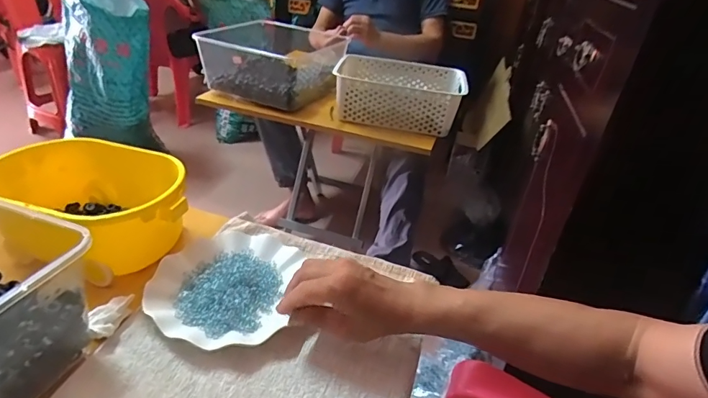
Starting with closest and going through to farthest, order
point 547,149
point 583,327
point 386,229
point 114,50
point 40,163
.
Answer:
point 583,327, point 40,163, point 547,149, point 386,229, point 114,50

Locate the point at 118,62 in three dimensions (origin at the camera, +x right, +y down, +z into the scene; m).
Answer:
(-0.777, -0.451, 1.407)

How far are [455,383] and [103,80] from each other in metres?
1.485

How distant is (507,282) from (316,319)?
0.771 metres

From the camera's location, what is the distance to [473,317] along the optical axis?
0.425 meters

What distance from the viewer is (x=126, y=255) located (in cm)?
50.5

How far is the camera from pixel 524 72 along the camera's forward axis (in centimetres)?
138.5

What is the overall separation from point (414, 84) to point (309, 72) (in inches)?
11.65

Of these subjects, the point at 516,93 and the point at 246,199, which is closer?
the point at 516,93

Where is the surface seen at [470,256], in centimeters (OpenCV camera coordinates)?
(38.2, 18.8, 140.2)

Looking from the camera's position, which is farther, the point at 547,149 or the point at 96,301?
the point at 547,149

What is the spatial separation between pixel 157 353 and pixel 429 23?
1.413 m

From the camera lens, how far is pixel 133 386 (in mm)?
406

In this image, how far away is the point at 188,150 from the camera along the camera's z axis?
1.808 meters

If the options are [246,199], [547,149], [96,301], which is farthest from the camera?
[246,199]

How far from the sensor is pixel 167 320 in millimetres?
455

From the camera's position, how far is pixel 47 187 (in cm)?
59.3

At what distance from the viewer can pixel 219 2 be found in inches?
66.21

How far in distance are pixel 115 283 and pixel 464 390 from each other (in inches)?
16.56

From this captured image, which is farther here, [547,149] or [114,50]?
[114,50]

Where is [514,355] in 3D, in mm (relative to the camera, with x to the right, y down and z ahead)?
(161, 157, 434)

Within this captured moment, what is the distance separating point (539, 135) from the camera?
2.914 feet

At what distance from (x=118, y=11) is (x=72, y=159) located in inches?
47.91
